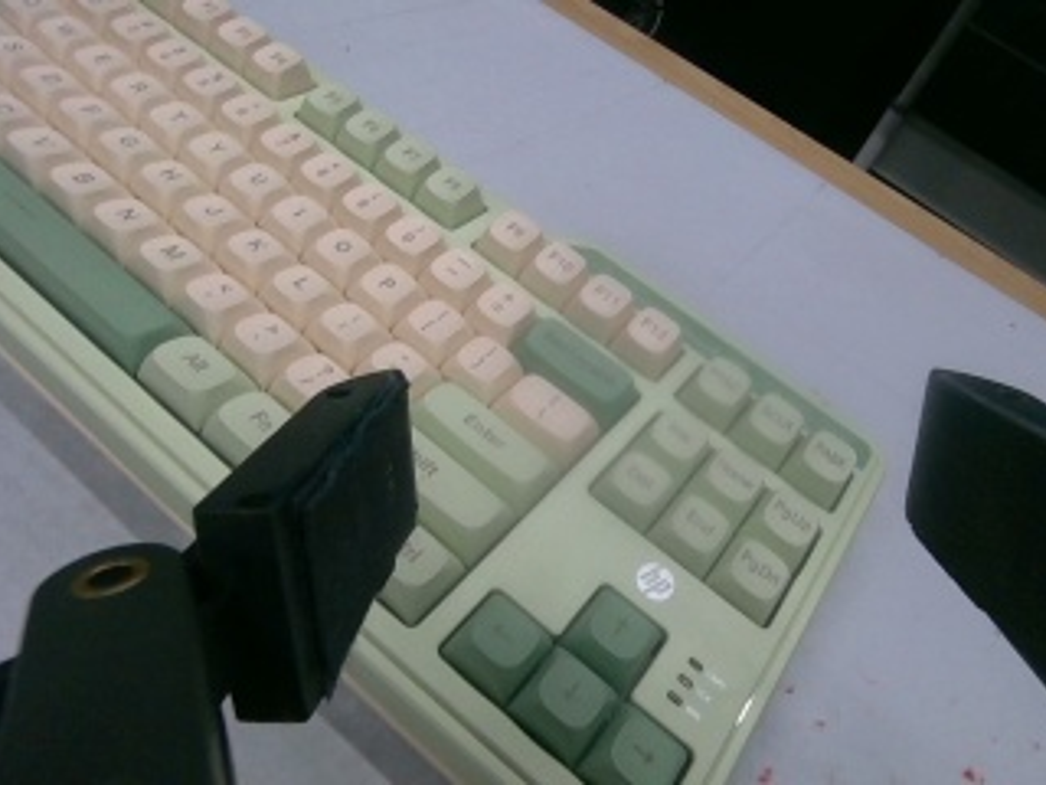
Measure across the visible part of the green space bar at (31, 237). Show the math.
Real size ≈ 1.8 cm
Edges: (8, 264), (56, 211)
Size in the image = √((56 - 8)² + (264 - 211)²) = 72 px
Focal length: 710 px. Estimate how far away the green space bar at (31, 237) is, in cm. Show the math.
Distance from the camera = focal length · real size / size in the image = 710 · 1.8 / 72 = 17.8 cm
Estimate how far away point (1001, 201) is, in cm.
148.7
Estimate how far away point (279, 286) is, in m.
0.195
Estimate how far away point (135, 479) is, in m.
0.172
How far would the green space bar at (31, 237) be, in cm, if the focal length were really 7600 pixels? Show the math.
Distance from the camera = focal length · real size / size in the image = 7600 · 1.8 / 72 = 190.0 cm
